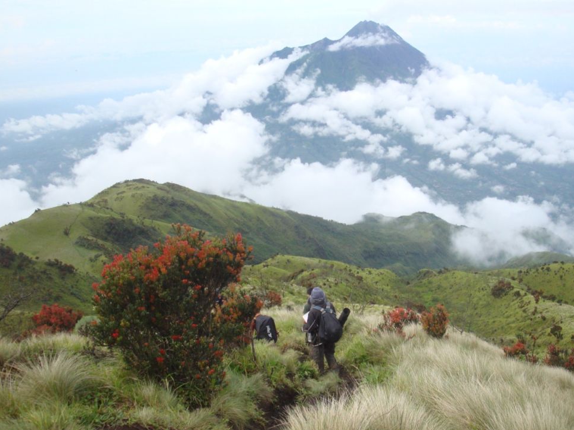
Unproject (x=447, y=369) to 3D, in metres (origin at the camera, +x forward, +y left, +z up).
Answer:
(7.17, -2.98, -2.88)

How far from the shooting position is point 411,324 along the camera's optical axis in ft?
38.4

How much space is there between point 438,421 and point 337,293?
4877 cm

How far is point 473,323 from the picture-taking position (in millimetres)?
57326

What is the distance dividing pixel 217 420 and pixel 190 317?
150cm

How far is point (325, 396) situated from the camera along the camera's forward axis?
6.96 m

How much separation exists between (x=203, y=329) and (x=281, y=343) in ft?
14.7

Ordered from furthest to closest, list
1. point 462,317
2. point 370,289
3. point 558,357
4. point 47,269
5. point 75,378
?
point 370,289 → point 47,269 → point 462,317 → point 558,357 → point 75,378

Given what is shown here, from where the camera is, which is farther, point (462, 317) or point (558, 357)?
point (462, 317)

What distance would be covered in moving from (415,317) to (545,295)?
221 feet

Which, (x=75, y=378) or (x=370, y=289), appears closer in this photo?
(x=75, y=378)

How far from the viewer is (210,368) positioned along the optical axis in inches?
228

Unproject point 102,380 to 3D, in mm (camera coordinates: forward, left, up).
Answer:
(5674, 2573, -2319)

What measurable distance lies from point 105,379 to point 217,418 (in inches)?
67.0

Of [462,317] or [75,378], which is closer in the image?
[75,378]

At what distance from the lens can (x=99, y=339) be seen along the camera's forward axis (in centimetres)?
586

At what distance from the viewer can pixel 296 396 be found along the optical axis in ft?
24.2

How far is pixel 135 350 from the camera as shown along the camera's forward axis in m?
5.81

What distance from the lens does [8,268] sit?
60.3 m

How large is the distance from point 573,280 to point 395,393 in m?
83.5

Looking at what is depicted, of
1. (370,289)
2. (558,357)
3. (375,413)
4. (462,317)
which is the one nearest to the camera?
(375,413)

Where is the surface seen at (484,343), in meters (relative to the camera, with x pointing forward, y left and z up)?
(11.85, -6.10, -3.99)

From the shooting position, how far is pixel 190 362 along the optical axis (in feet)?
18.9
